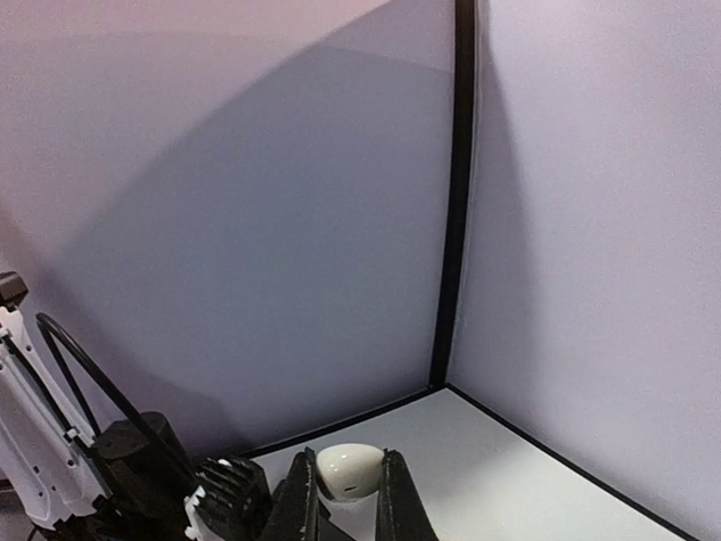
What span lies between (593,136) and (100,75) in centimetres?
71.7

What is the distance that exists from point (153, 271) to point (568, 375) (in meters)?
0.704

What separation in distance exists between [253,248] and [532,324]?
0.513 m

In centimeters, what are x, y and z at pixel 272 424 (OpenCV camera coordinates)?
(-16.5, 29.2, 69.0)

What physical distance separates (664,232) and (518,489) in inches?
18.29

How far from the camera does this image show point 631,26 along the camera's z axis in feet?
1.325

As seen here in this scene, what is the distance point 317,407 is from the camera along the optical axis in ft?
2.420

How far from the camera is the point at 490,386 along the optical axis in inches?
31.03

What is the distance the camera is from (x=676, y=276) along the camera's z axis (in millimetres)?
434

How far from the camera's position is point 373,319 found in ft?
2.465

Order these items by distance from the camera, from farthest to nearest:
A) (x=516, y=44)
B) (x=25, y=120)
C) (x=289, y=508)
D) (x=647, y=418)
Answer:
(x=516, y=44) → (x=647, y=418) → (x=25, y=120) → (x=289, y=508)

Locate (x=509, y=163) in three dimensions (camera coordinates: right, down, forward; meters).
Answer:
(0.278, -0.199, 0.673)

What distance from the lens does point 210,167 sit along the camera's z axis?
50.8 cm

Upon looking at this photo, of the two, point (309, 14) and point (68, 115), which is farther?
point (309, 14)

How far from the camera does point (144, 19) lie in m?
0.390

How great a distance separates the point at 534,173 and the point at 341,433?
59.5 cm

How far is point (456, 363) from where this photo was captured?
2.866 ft

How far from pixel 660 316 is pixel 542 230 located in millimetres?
255

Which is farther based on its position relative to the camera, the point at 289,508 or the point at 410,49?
the point at 410,49

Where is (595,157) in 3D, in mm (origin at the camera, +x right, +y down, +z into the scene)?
(370, -177, 522)

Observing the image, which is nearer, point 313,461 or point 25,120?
point 313,461

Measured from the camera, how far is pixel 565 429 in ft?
2.049

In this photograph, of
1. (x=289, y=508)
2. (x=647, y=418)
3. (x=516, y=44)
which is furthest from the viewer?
(x=516, y=44)
